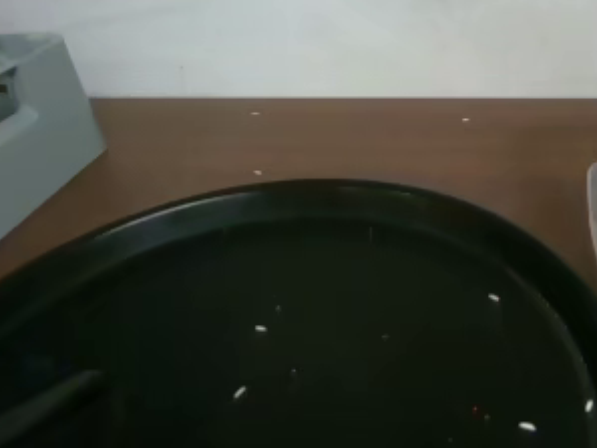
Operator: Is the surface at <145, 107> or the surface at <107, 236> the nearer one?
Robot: The surface at <107, 236>.
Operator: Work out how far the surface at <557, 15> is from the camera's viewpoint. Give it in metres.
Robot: Roughly 0.532m.
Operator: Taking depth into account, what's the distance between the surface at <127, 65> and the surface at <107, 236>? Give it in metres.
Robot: Roughly 0.302m.
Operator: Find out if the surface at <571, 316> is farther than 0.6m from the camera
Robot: No.
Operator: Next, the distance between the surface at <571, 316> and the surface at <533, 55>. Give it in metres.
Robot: Roughly 0.316m.
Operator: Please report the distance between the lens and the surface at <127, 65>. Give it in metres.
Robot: Roughly 0.697m.
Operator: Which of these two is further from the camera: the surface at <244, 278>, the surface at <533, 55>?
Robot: The surface at <533, 55>.
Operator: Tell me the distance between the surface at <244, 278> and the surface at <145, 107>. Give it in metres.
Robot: Roughly 0.334m.
